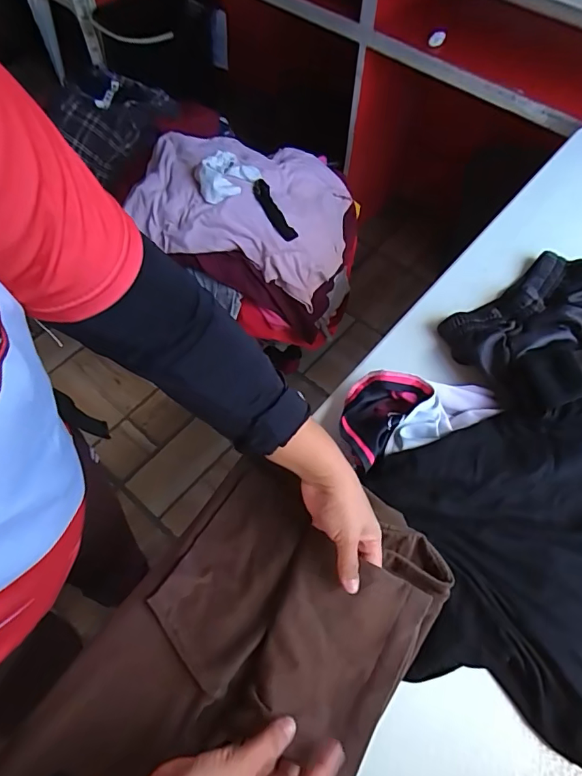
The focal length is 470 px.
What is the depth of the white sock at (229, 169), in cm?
97.7
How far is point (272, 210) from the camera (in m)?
0.993
